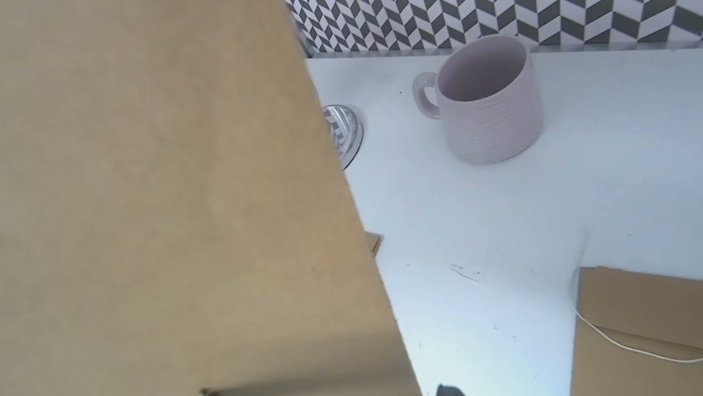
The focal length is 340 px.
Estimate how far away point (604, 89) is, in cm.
35.5
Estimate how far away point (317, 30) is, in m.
0.701
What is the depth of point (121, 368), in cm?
8.5
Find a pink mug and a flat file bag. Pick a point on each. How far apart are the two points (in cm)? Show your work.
Pink mug: at (489, 101), depth ≈ 32.7 cm
Flat file bag: at (667, 392), depth ≈ 22.7 cm
Offset across the image ≈ 22.2 cm
Depth offset = 32.7 - 22.7 = 10.0 cm
Distance = √(offset across the image² + depth offset²) = √(22.2² + 10.0²) = 24.3 cm
